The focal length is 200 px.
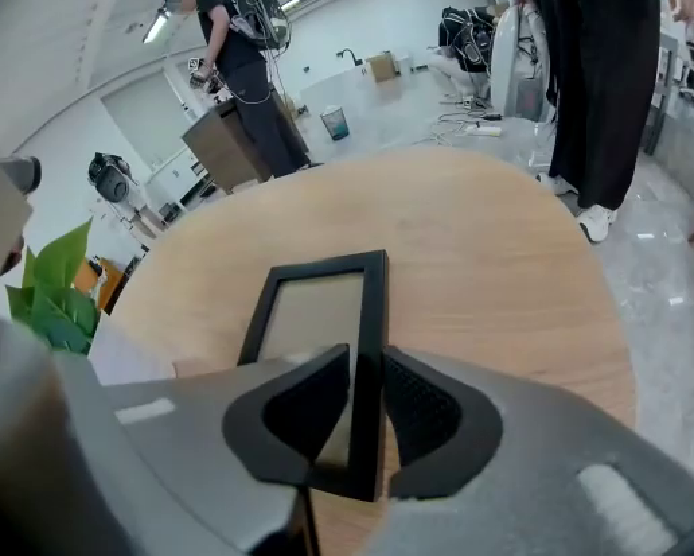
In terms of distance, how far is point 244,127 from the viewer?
3.497 ft

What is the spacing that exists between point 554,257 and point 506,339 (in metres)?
0.073

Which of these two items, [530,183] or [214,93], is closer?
[530,183]

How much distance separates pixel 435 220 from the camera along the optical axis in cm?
16.6

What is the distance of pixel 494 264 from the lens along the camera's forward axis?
12.5 centimetres

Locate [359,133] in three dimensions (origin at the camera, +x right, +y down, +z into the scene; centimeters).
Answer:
(9.6, -131.5, 157.3)

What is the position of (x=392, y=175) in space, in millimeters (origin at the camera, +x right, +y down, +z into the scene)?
(55, -127, 228)

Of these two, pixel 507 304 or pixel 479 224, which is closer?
pixel 507 304

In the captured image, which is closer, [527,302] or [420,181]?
[527,302]

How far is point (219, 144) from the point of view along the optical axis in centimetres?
108.6

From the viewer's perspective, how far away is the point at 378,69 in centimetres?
320.1

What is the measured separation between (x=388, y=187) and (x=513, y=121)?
5.126 feet

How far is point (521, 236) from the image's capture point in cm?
12.2

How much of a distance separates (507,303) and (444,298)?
43 mm

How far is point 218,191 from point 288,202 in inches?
109.95

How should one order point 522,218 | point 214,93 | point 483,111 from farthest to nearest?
point 483,111 > point 214,93 > point 522,218

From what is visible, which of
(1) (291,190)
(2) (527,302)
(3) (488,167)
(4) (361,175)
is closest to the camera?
(2) (527,302)

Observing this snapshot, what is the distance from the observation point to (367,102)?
6.718 ft

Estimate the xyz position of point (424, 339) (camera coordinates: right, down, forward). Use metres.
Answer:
(0.050, 0.041, 0.126)

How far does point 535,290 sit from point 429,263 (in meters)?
0.079

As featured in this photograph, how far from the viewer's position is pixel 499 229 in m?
0.133

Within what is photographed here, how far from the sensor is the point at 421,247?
0.159 meters

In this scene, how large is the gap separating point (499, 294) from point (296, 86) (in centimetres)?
629.9
